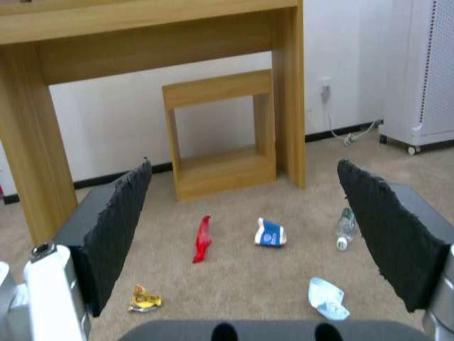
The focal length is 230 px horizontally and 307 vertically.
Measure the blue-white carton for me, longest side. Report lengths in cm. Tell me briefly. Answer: Around 11.5 cm, longest side.
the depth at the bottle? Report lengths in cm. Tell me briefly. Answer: Around 82.6 cm.
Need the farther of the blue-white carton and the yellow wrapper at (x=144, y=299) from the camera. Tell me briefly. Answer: Looks like the blue-white carton.
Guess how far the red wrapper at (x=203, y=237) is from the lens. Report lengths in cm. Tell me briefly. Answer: The red wrapper at (x=203, y=237) sits about 91.7 cm away.
